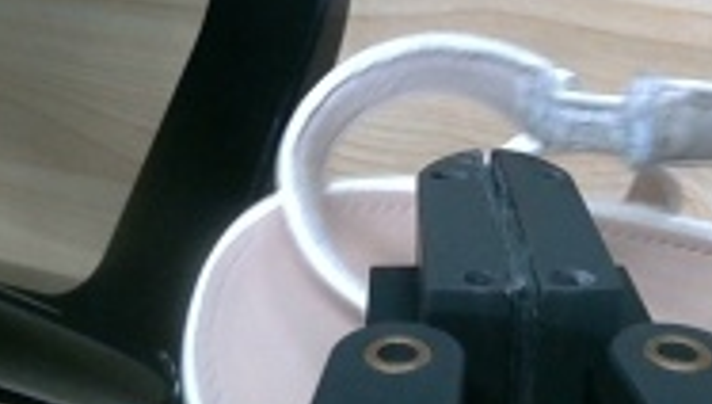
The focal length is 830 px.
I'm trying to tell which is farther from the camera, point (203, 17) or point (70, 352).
point (203, 17)
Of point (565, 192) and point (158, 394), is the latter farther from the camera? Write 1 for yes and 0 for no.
1
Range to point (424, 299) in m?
roughly 0.082 metres
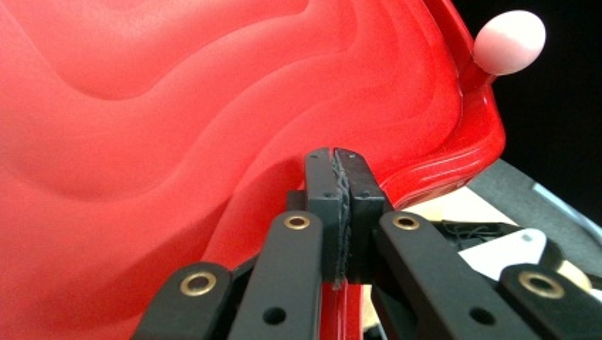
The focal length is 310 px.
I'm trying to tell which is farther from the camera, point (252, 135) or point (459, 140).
point (459, 140)
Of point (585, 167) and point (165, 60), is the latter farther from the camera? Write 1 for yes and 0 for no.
0
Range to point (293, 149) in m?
roughly 0.134 metres
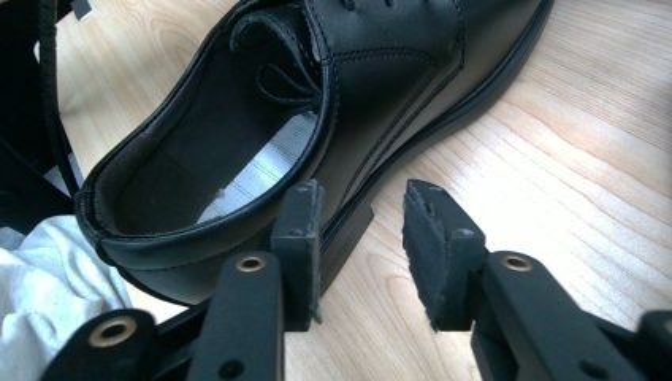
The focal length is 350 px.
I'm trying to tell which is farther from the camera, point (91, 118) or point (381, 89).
point (91, 118)
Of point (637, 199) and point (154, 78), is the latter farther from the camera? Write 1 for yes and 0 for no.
1
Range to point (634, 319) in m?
roughly 0.133 metres
